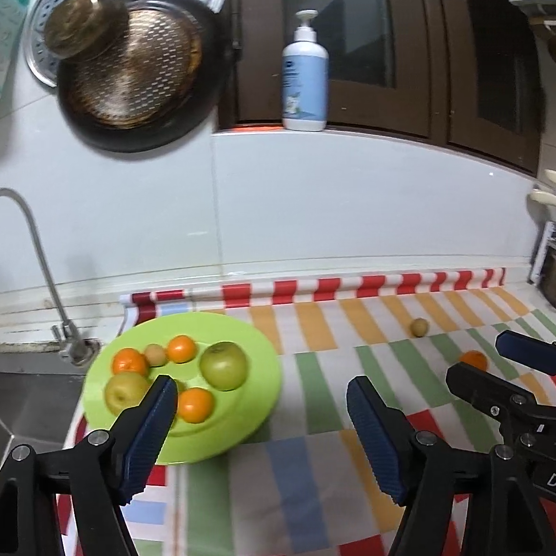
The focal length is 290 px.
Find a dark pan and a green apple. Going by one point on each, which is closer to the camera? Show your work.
Dark pan: pixel (137, 76), depth ≈ 23.0 cm
Green apple: pixel (223, 365), depth ≈ 27.9 cm
Compare the depths: 23.0 < 27.9
Closer: dark pan
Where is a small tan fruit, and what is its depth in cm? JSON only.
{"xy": [154, 354], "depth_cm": 31.9}
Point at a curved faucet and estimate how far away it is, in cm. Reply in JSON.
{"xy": [43, 258], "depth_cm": 28.1}
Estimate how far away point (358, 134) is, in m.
0.360
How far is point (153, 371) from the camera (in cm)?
32.2
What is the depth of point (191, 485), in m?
0.210
